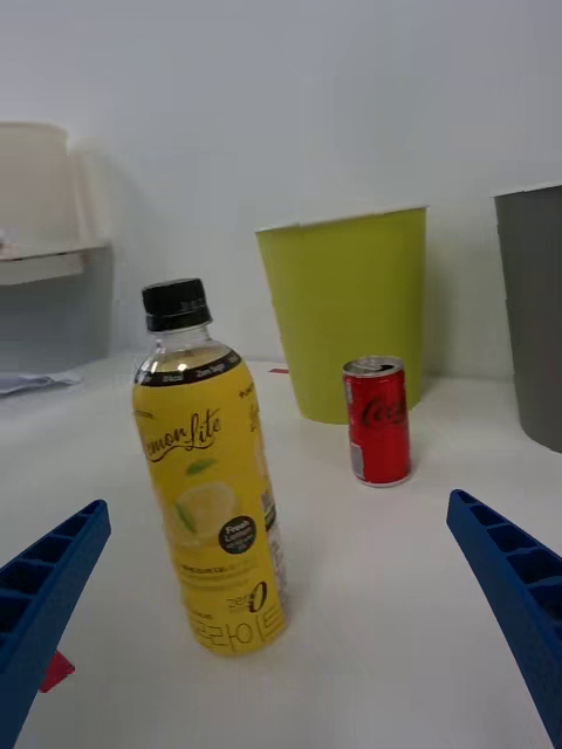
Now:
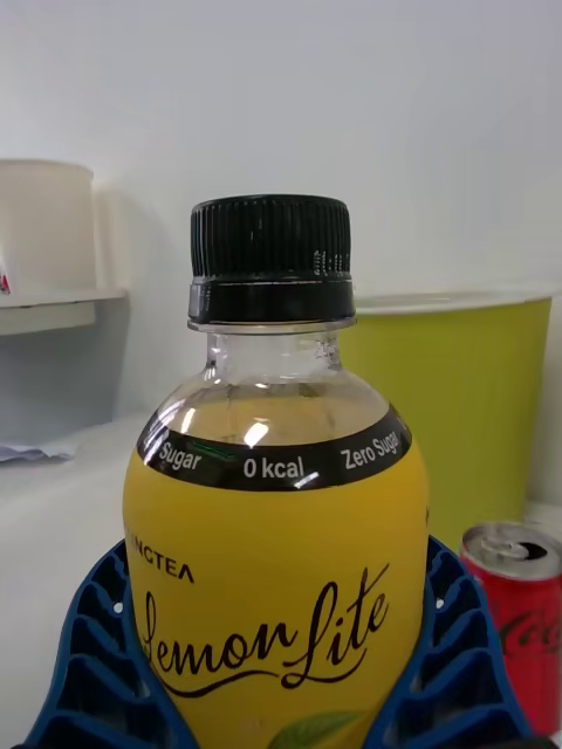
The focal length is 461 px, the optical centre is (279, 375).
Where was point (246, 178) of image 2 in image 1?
[204, 131]
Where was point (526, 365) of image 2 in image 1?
[404, 260]
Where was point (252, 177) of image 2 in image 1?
[209, 129]
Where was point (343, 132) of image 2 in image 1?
[280, 87]
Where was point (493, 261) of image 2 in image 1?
[398, 189]
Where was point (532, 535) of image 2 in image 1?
[388, 360]
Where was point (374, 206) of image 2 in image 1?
[307, 149]
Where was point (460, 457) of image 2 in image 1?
[362, 330]
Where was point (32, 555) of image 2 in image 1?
[55, 440]
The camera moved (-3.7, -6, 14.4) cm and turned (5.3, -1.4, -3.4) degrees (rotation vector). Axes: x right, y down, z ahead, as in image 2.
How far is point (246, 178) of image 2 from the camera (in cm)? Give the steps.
In image 1: (204, 131)
Lens distortion: small
Corrected for the turn = (204, 131) rotated by (-5.3, 1.4, 3.4) degrees = (231, 180)
Parallax in x = 231 - 246 = -15 px
Pixels from centre = 231 - 279 = -48 px
Depth = (focal length × move right - pixels from centre × move ahead) / parallax = (461 × (-3.7) - (-48) × 14.4) / (-15) = (-1705.7 - (-691.2)) / (-15) = -1014.5 / (-15) = 67.6 cm
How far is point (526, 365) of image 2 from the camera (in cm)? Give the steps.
In image 1: (404, 260)
Lens distortion: small
Corrected for the turn = (404, 260) rotated by (-5.3, 1.4, 3.4) degrees = (419, 312)
Parallax in x = 419 - 526 = -107 px
Pixels from centre = 419 - 279 = 140 px
Depth = (focal length × move right - pixels from centre × move ahead) / parallax = (461 × (-3.7) - 140 × 14.4) / (-107) = (-1705.7 - 2016) / (-107) = -3721.7 / (-107) = 34.8 cm
